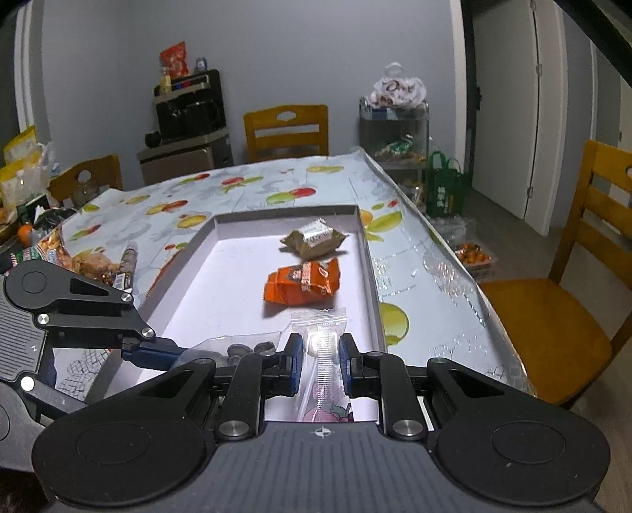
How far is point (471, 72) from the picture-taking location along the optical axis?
2.072m

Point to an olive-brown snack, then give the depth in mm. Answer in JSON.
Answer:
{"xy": [314, 239], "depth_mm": 314}

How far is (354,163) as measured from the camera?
65.1cm

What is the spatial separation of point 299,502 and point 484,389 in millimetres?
61

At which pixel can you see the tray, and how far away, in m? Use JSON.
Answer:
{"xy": [186, 261], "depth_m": 0.303}

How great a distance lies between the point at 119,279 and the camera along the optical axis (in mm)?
313

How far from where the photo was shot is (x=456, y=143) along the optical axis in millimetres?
1526

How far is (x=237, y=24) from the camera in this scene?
44.50 inches

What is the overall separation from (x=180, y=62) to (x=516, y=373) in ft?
6.106

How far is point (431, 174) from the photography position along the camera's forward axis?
58.93 inches

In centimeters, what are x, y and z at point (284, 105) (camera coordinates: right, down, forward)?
(-20.5, -89.5, 140.7)

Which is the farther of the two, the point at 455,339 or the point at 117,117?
the point at 117,117

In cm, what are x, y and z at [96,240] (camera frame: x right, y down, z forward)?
(-46.6, -6.2, 47.5)

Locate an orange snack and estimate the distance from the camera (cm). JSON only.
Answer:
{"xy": [304, 282], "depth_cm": 24.9}

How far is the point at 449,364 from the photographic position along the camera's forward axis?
0.282 feet

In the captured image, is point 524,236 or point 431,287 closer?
point 431,287

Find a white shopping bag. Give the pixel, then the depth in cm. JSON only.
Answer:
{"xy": [395, 93], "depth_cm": 117.2}

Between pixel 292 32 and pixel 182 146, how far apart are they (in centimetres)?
84.0

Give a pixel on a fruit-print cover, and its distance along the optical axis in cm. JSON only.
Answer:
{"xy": [257, 190], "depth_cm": 58.0}

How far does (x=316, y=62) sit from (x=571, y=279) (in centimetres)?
197.8

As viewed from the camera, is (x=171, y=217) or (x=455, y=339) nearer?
(x=455, y=339)

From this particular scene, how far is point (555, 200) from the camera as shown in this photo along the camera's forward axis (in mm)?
1689
